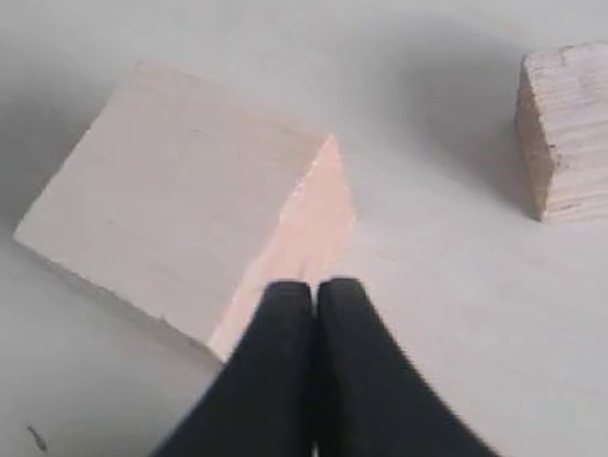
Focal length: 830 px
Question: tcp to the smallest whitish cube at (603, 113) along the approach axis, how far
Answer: 18 cm

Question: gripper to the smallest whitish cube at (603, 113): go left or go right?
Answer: right

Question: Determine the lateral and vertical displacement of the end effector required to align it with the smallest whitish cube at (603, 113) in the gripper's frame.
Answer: 11 cm right, 3 cm down

